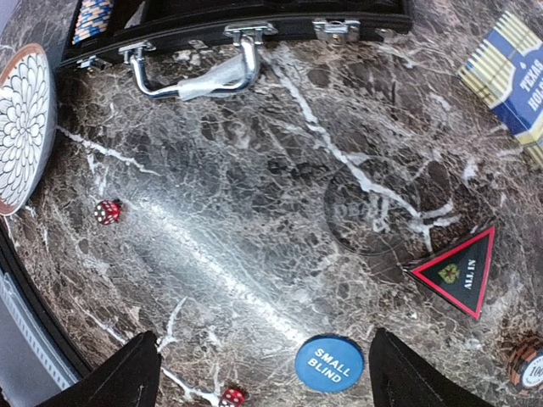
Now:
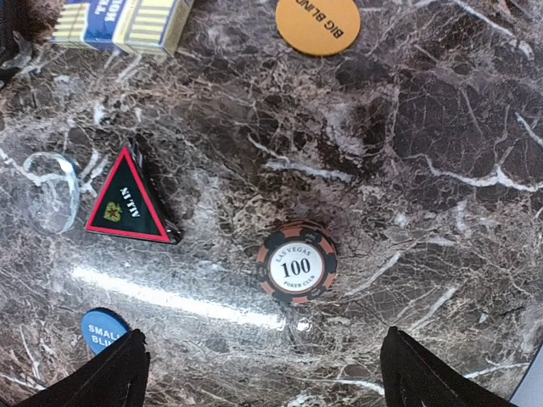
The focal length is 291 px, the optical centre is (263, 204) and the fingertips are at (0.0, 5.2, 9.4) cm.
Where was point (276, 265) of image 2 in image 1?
[531, 366]
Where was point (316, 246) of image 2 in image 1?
out of view
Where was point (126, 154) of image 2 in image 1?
[491, 234]
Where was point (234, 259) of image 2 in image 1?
[492, 346]
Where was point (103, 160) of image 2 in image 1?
[454, 216]
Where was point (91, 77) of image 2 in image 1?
[474, 129]
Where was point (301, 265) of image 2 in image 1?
[540, 371]
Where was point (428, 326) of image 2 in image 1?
out of view
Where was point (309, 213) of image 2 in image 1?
out of view
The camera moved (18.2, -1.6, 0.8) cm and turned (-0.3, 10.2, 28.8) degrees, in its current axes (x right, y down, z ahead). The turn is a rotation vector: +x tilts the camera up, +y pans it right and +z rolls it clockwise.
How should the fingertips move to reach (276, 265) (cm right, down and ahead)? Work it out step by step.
In image 1: (531, 366)
Lens distortion: too large to triangulate
Estimated depth ≈ 14.1 cm
Right of the camera = (x - centre x) · depth / focal length = (276 - 263) · 14.1 / 291 = 0.6 cm
Down from the camera = (y - centre y) · depth / focal length = (265 - 204) · 14.1 / 291 = 3.0 cm
From the fingertips = (right, down, depth) - fingertips = (0.6, 3.0, 14.1) - (0.0, 5.2, 9.4) = (0.6, -2.2, 4.7) cm
Between the fingers? no
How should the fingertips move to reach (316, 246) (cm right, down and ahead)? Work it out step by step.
In image 1: out of view, so can't triangulate
Estimated depth ≈ 13.8 cm
Right of the camera = (x - centre x) · depth / focal length = (316 - 263) · 13.8 / 291 = 2.5 cm
Down from the camera = (y - centre y) · depth / focal length = (246 - 204) · 13.8 / 291 = 2.0 cm
From the fingertips = (right, down, depth) - fingertips = (2.5, 2.0, 13.8) - (0.0, 5.2, 9.4) = (2.5, -3.2, 4.4) cm
Between the fingers? no
